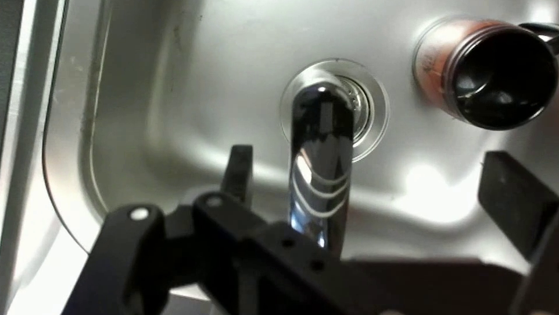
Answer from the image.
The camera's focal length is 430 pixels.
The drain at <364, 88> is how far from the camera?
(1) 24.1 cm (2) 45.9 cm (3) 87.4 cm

(2)

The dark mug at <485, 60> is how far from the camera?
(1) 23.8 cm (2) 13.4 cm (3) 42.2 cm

(3)

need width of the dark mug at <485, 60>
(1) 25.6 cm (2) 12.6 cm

(2)

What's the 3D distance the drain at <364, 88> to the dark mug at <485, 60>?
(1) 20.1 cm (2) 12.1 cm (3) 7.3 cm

(2)

